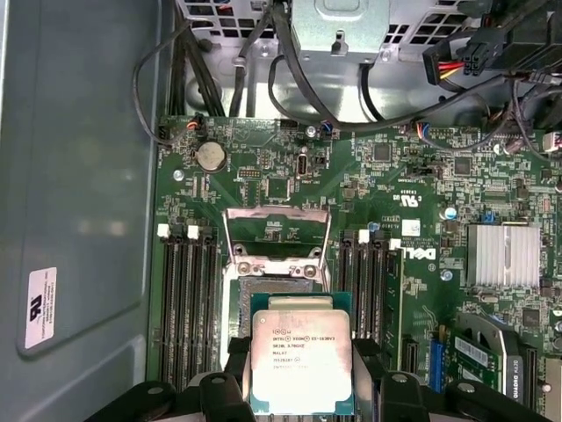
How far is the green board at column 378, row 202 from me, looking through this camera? 24.9cm
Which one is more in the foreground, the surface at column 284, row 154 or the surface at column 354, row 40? the surface at column 354, row 40
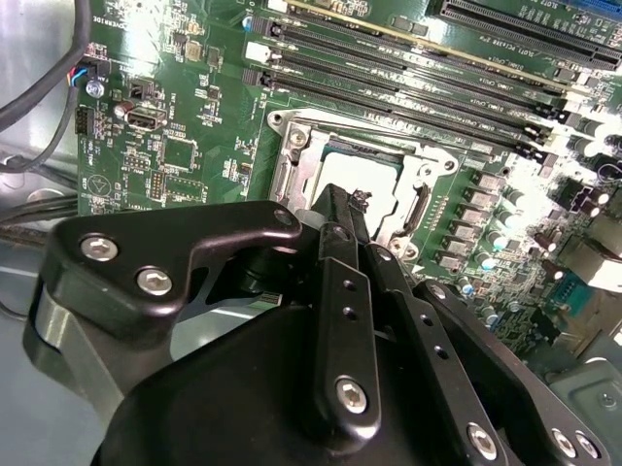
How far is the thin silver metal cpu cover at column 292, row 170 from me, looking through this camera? 19.7cm
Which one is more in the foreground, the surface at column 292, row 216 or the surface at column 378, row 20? the surface at column 292, row 216
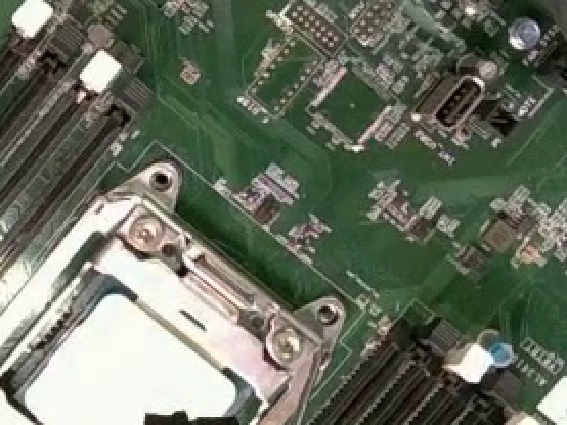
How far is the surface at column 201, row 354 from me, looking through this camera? 20.9cm
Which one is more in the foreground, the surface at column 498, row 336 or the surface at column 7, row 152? the surface at column 7, row 152
